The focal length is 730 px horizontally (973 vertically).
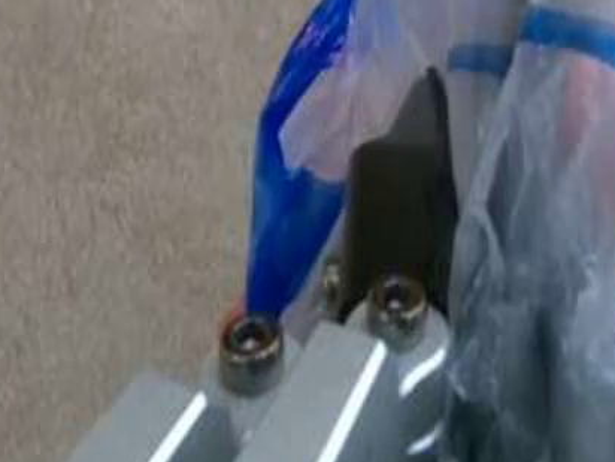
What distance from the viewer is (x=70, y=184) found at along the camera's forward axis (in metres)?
0.430

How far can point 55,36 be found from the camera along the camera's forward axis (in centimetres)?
43.8

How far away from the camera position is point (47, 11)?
0.438 m

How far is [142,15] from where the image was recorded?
45.6 centimetres

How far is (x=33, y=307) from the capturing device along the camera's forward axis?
1.361 feet

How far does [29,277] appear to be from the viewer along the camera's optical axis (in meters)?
0.416

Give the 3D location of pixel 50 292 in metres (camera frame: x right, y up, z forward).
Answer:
(-0.137, -0.023, 0.419)

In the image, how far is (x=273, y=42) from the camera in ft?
1.584

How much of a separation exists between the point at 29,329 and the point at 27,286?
17mm

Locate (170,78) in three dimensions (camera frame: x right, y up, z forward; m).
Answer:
(-0.082, 0.071, 0.457)

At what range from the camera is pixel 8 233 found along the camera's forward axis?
41.5 cm

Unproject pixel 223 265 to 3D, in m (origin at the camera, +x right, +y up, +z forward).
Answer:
(-0.049, -0.014, 0.452)

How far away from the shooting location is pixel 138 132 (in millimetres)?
446
